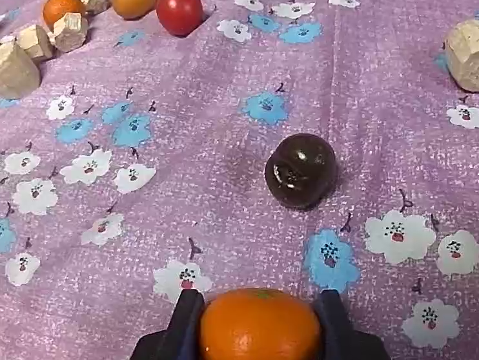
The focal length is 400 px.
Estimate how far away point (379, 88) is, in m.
0.181
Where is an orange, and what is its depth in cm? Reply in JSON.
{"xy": [260, 342], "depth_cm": 9.3}
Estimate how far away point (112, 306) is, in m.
0.131
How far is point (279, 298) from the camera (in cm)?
10.3
